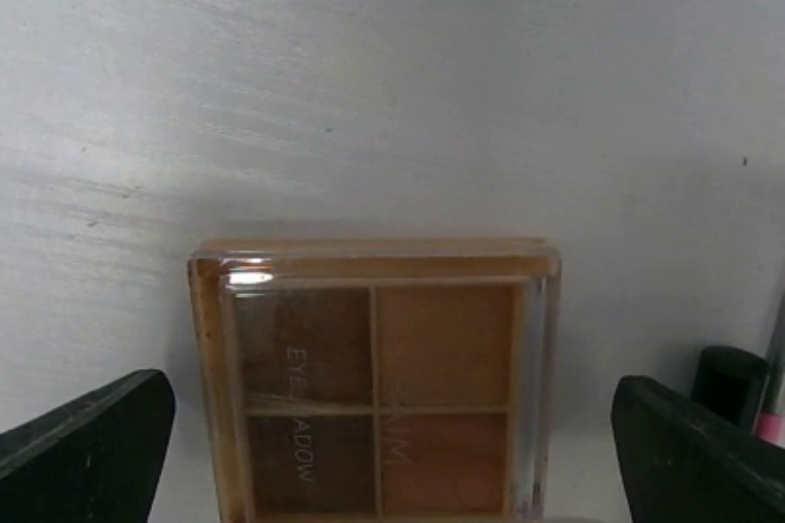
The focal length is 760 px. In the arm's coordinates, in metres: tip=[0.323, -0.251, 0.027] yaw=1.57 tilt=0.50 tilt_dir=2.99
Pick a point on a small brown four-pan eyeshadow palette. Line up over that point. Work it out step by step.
Small brown four-pan eyeshadow palette: at (377, 368)
Going straight down, the gripper lands at: (391, 388)
Error right in the picture ≈ -0.003 m
Error up in the picture ≈ 0.005 m
Picture right, in the arm's axes = (cos(yaw), sin(yaw)) = (cos(1.57), sin(1.57)) = (0.001, 1.000)
Picture up, in the arm's axes = (-sin(yaw), cos(yaw)) = (-1.000, 0.001)
Move = error right × picture right + error up × picture up = -0.003 × (0.001, 1.000) + 0.005 × (-1.000, 0.001) = (-0.005, -0.003) m
Target = tip + move = (0.323, -0.251) + (-0.005, -0.003) = (0.318, -0.254) m
Length of the move = √((-0.005)² + (-0.003)²) = 0.006 m
Lined up before moving (within 0.02 m)? 0.006 < 0.02, so yes
